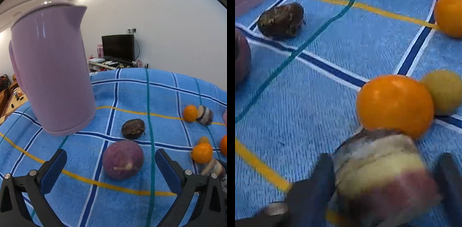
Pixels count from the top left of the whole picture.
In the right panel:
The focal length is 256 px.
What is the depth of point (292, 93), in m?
0.157
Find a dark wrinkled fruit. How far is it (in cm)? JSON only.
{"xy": [281, 20], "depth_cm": 18.0}
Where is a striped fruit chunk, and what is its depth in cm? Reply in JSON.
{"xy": [387, 186], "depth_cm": 8.7}
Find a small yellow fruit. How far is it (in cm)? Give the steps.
Position in the image: (443, 90)
Edges: (436, 69), (456, 110)
Size in the image = √((456 - 436)² + (110 - 69)²) = 46 px
True size ≈ 2.5 cm
Depth = focal length × true size / size in the image = 256 × 2.5 / 46 = 13.9 cm
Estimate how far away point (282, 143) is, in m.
0.135
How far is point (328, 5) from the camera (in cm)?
22.7
